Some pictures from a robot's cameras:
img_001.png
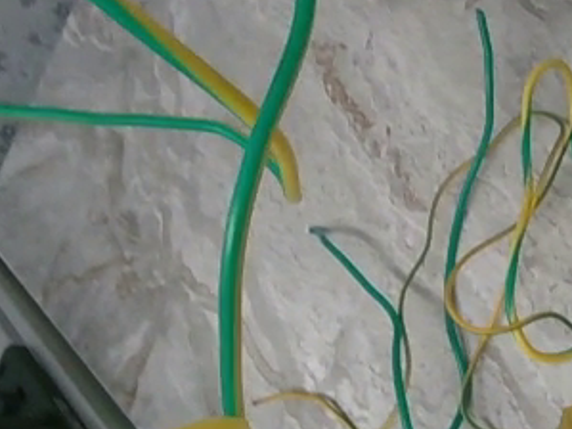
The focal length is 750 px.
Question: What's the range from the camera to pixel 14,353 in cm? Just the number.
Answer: 50.8

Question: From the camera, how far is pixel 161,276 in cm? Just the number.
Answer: 42.5

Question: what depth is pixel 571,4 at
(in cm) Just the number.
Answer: 26.8

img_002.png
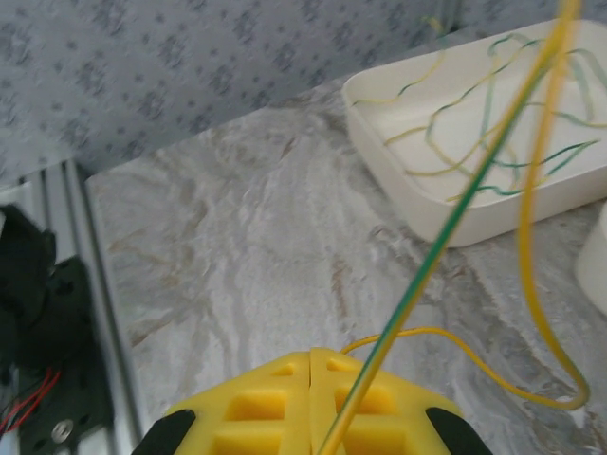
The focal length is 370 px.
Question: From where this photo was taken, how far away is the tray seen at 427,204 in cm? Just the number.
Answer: 33.0

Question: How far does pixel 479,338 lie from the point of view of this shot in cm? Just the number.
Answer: 31.6

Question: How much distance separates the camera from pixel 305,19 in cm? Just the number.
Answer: 59.6

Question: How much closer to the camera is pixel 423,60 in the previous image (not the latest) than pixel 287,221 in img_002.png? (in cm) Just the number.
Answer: 10.7

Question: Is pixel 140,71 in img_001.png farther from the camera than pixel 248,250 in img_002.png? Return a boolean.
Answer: True

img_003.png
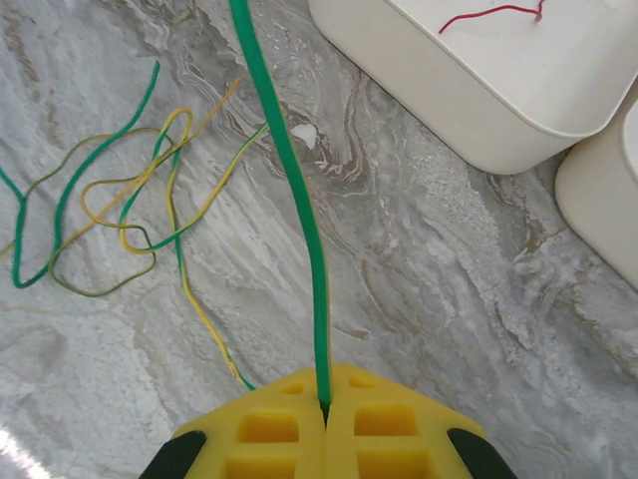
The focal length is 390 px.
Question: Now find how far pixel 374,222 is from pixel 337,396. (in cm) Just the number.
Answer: 21.5

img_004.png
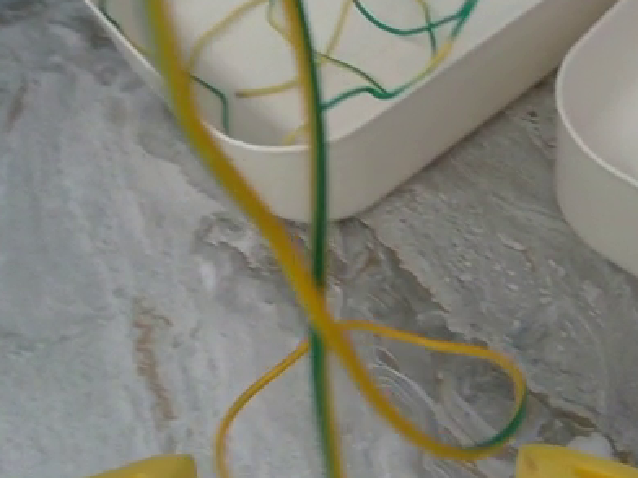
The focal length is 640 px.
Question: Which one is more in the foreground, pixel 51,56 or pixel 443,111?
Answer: pixel 443,111

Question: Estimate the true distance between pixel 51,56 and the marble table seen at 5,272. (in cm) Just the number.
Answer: 18.1

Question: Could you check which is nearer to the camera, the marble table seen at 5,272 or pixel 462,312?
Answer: pixel 462,312

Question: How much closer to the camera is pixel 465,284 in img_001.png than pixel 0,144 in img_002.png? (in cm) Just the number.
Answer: 22.3

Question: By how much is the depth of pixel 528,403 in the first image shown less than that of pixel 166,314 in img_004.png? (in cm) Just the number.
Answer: 8.2

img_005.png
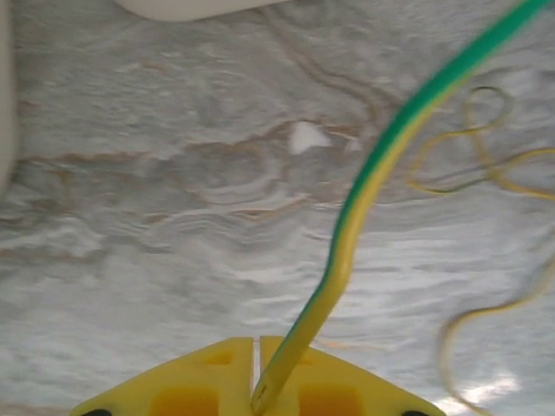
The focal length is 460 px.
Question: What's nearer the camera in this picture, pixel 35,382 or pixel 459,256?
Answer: pixel 35,382

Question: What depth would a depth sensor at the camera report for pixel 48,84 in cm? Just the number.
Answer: 24.2

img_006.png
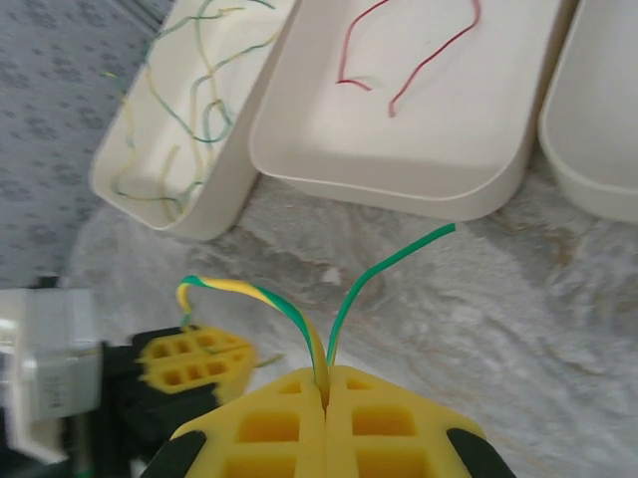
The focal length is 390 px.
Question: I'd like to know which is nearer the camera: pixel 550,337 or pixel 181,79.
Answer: pixel 550,337

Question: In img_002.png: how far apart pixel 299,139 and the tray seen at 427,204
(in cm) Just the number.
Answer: 24.6

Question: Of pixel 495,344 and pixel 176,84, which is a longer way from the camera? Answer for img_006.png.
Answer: pixel 176,84

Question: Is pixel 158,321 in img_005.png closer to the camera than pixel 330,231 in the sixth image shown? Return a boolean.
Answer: True

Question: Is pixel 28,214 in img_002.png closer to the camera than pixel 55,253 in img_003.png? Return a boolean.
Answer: False

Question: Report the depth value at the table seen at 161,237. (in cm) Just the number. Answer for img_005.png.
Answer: 24.3

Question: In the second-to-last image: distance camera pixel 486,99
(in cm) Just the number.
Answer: 27.5

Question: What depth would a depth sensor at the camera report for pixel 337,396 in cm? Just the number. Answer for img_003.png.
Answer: 7.6

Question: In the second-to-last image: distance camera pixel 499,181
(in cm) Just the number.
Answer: 27.1

